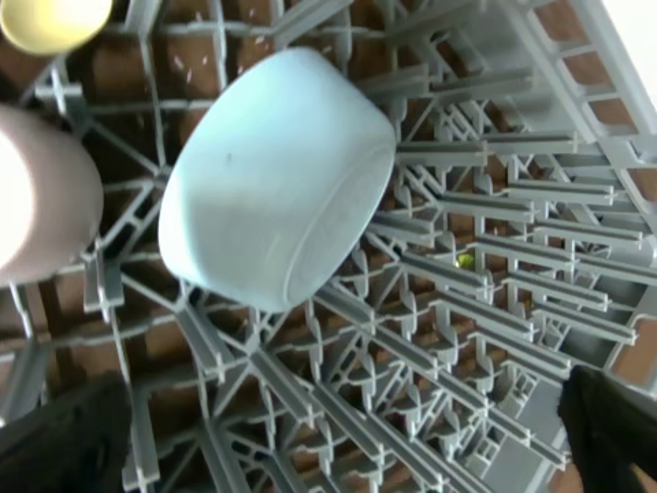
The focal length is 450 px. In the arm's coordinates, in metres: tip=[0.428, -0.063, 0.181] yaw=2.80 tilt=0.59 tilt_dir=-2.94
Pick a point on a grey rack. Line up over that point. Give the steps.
Grey rack: at (442, 425)
Where the gripper would land: (217, 301)
Error right in the image ≈ 0.196 m
Error up in the image ≈ -0.147 m
Image right, in the arm's axes = (cos(yaw), sin(yaw)) = (cos(2.80), sin(2.80)) = (-0.942, 0.335)
Image up, in the arm's axes = (-sin(yaw), cos(yaw)) = (-0.335, -0.942)
Move = error right * image right + error up * image up = 0.196 * (-0.942, 0.335) + (-0.147) * (-0.335, -0.942) = (-0.135, 0.204) m
Target = tip + move = (0.428, -0.063) + (-0.135, 0.204) = (0.293, 0.141) m
Length of the move = sqrt((-0.135)^2 + 0.204^2) = 0.245 m
Lined up before the move (within 0.02 m)? 0.245 >= 0.02, so no
